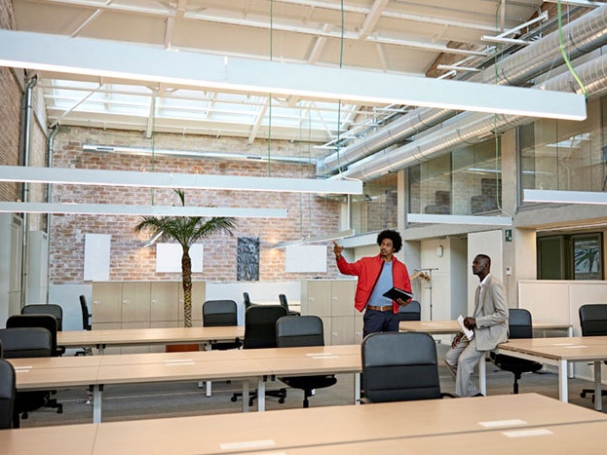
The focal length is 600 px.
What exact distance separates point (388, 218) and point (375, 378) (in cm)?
1000

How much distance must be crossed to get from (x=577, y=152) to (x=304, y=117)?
7.06 meters

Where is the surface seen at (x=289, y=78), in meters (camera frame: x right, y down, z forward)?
(-0.07, -0.75, 3.04)

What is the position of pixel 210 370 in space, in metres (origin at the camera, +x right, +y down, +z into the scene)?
(-0.66, 1.02, 4.30)

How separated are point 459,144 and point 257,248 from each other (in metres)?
6.71

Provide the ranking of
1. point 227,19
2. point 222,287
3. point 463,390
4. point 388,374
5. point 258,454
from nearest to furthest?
1. point 258,454
2. point 388,374
3. point 463,390
4. point 227,19
5. point 222,287

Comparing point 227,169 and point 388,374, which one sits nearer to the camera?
point 388,374

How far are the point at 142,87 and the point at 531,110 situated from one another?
1033 cm

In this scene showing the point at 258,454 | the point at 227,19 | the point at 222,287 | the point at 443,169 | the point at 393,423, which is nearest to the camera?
the point at 258,454

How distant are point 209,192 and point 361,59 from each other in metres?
5.39

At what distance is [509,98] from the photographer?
3497 millimetres

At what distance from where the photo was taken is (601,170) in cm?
756

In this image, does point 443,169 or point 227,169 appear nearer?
point 443,169

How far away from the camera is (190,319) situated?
10.6 m

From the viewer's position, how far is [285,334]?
5606 mm

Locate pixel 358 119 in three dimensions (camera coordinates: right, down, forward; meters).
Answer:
(1.25, -2.48, 13.83)

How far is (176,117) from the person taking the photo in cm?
1350

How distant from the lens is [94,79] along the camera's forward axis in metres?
10.8

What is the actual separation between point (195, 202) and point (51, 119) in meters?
3.61

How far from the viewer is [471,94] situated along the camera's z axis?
3.40 m

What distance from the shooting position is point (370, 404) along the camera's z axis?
333cm

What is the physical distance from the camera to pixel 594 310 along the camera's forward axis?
22.7 feet

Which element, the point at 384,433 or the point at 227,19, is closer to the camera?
the point at 384,433
